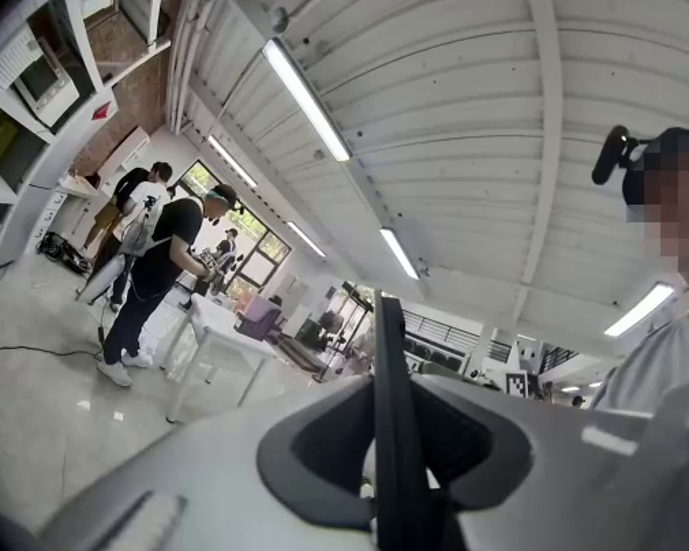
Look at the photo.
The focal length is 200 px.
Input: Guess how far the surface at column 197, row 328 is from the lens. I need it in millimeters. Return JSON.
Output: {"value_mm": 1361}
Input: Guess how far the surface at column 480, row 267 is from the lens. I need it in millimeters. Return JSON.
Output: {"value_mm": 2582}
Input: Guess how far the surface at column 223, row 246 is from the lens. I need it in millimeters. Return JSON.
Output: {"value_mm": 3652}
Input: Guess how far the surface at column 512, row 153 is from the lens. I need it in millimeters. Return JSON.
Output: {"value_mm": 1135}
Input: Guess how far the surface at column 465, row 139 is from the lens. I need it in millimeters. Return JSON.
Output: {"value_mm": 1311}
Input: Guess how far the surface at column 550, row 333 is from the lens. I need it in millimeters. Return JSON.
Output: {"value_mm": 2462}
